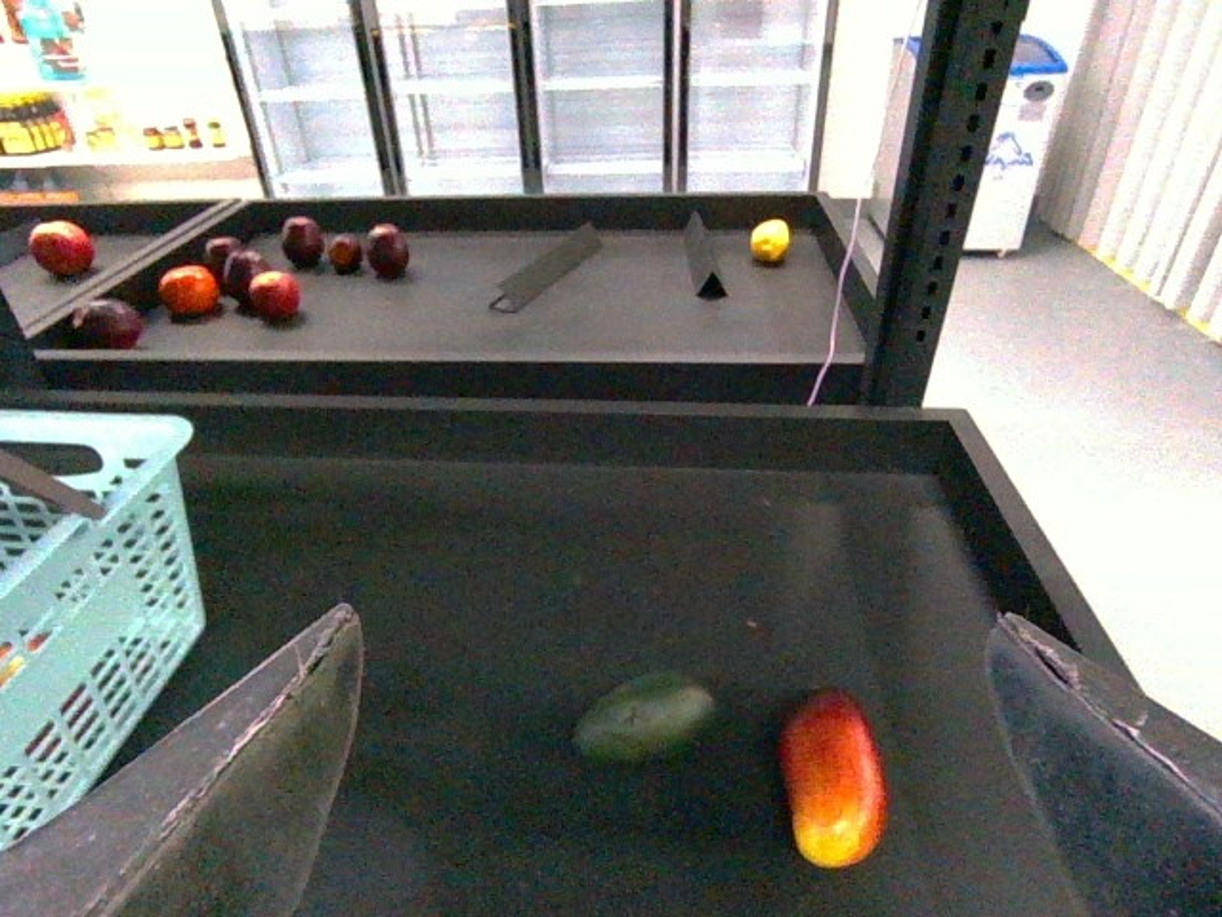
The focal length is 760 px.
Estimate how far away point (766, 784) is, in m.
0.508
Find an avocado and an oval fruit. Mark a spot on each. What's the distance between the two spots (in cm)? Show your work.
Avocado: pixel (648, 717), depth ≈ 50.8 cm
Oval fruit: pixel (835, 776), depth ≈ 45.8 cm
Difference across the image ≈ 11.3 cm
Depth difference = 50.8 - 45.8 = 5.0 cm
Distance = √(difference across the image² + depth difference²) = √(11.3² + 5.0²) = 12.4 cm
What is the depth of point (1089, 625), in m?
0.543
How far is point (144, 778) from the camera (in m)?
0.069
